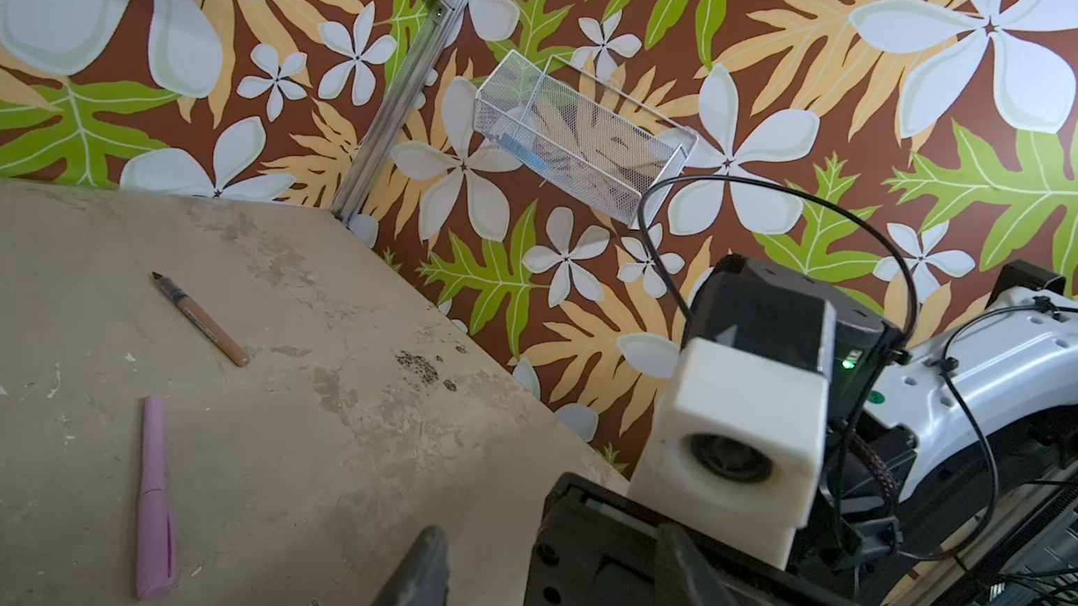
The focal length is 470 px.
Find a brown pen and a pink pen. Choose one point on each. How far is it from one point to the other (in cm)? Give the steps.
Brown pen: at (197, 315), depth ≈ 41.4 cm
Pink pen: at (155, 513), depth ≈ 27.1 cm
Gap in the image plane ≈ 12.9 cm
Depth gap = 41.4 − 27.1 = 14.3 cm
Straight-line distance = √(gap in the image plane² + depth gap²) = √(12.9² + 14.3²) = 19.3 cm
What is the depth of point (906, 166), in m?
0.59
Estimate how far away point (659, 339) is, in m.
0.71
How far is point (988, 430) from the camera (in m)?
0.27
